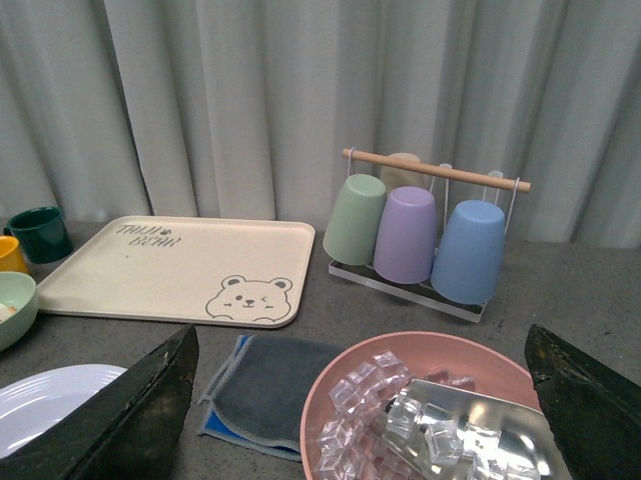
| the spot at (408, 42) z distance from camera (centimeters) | 57.8 |
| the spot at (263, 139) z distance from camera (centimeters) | 65.0 |
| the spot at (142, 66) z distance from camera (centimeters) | 58.1 |
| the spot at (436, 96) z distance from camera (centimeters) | 59.4 |
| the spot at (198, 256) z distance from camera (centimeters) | 65.8 |
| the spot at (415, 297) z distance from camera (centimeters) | 54.8 |
